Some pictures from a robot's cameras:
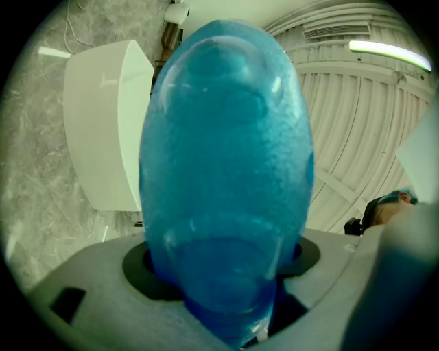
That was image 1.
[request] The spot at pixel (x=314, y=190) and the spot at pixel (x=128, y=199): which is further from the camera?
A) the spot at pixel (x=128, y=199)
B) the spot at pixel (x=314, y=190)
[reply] B
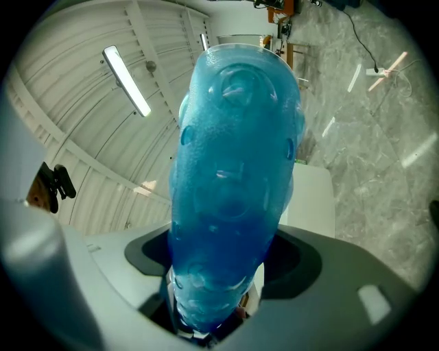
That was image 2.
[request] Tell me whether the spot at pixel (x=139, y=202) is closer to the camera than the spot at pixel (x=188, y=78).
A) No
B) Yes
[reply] B
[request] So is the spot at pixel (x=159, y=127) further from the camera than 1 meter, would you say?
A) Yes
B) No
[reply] A
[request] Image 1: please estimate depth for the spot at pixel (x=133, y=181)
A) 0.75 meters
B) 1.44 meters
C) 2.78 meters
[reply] A
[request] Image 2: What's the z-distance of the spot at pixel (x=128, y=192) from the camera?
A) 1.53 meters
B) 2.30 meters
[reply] A
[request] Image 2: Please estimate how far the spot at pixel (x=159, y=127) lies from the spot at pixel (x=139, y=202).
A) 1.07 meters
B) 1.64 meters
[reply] B
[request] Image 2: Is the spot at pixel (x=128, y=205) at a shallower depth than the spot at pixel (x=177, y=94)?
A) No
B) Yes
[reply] B
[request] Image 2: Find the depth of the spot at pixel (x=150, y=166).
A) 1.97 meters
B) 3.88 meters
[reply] A
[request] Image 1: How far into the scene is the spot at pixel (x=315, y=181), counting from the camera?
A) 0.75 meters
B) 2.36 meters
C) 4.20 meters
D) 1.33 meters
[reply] D
